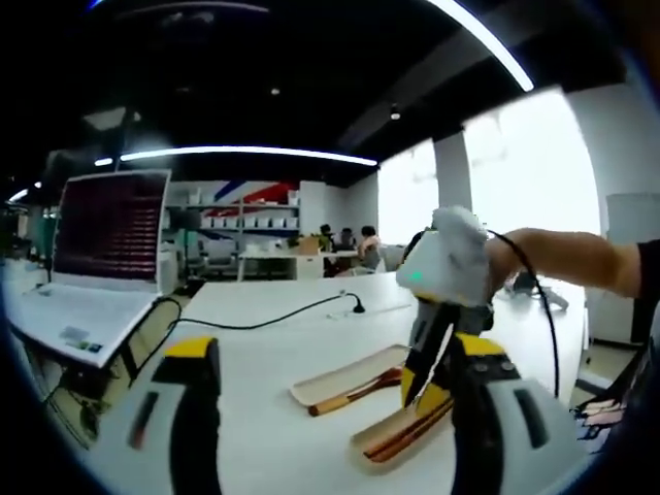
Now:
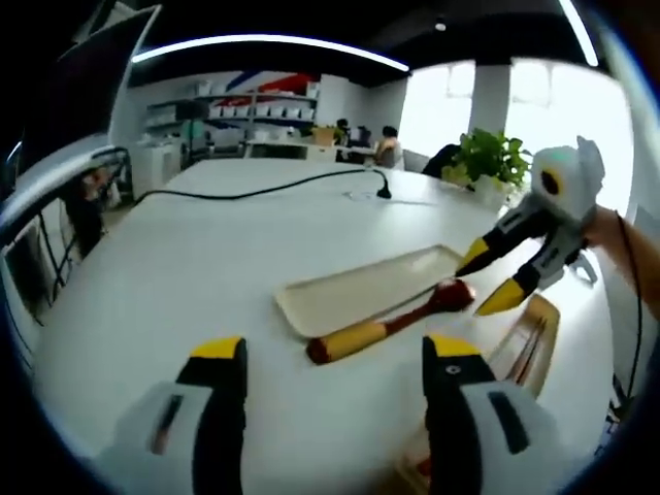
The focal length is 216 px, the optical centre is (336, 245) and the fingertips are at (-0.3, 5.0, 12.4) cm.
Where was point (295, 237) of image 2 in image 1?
[296, 356]
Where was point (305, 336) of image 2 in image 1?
[307, 405]
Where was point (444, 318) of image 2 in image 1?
[389, 389]
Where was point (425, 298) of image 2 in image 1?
[376, 380]
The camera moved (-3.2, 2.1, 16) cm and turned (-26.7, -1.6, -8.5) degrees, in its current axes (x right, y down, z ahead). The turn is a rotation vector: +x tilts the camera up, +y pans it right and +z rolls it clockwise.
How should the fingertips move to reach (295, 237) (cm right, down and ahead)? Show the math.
Same point in image 1: (296, 356)
Lens distortion: too large to triangulate
Estimated depth ≈ 25.6 cm
Right of the camera = (x - centre x) × depth / focal length = (295 - 336) × 25.6 / 216 = -4.9 cm
Down from the camera = (y - centre y) × depth / focal length = (237 - 245) × 25.6 / 216 = -0.9 cm
Offset = (right, down, depth) - fingertips = (-4.9, -0.9, 25.6) - (-0.3, 5.0, 12.4) = (-4.6, -5.9, 13.2) cm
If I closed now, would that point be between the fingertips? no
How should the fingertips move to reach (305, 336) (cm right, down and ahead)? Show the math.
Same point in image 1: (307, 405)
Lens distortion: too large to triangulate
Estimated depth ≈ 13.0 cm
Right of the camera ≈ -2.0 cm
Down from the camera ≈ 5.9 cm
Offset = (right, down, depth) - fingertips = (-2.0, 5.9, 13.0) - (-0.3, 5.0, 12.4) = (-1.7, 0.9, 0.6) cm
If I closed now, would that point be between the fingertips? maybe
